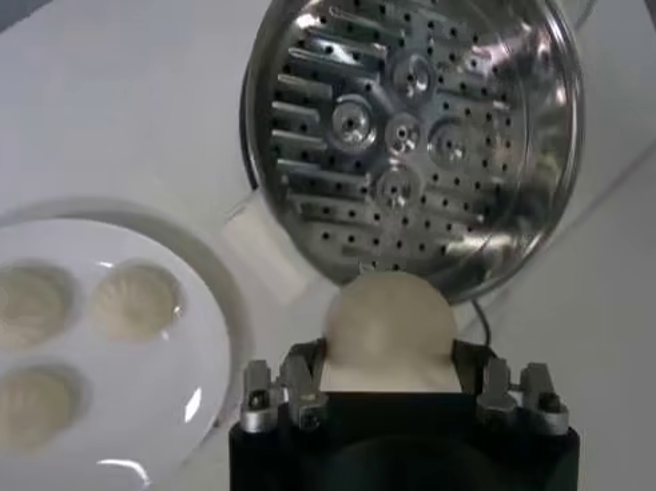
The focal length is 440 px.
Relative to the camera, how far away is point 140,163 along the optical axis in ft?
1.635

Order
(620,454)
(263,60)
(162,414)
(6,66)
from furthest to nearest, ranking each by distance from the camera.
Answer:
(620,454), (162,414), (6,66), (263,60)

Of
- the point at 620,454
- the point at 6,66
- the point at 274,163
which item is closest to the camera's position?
the point at 274,163

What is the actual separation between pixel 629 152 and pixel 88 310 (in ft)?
2.578

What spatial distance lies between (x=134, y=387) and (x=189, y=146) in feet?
0.914

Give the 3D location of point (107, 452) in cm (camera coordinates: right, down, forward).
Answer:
(-24.7, 23.4, 51.8)

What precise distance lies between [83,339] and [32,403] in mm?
82

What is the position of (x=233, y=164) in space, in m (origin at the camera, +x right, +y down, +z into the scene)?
(-0.108, -0.093, 0.522)

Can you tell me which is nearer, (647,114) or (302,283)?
(302,283)

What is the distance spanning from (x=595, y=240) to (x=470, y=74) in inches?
15.53

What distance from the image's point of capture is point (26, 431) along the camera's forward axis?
0.494 m

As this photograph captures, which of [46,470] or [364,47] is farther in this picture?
[46,470]

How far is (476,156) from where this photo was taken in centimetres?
43.0

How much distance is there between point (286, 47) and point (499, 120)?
0.218 m

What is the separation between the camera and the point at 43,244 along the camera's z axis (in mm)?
470

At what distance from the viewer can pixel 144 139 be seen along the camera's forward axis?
49.7 centimetres

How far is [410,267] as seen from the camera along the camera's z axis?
42.8 cm

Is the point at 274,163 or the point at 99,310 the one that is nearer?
the point at 274,163

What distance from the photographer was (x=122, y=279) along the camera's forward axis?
0.484 meters

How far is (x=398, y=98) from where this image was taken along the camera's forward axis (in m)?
0.404

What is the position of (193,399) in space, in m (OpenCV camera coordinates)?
(-0.156, 0.180, 0.528)

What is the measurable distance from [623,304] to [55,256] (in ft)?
2.608

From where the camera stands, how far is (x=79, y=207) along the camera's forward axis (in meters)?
0.489
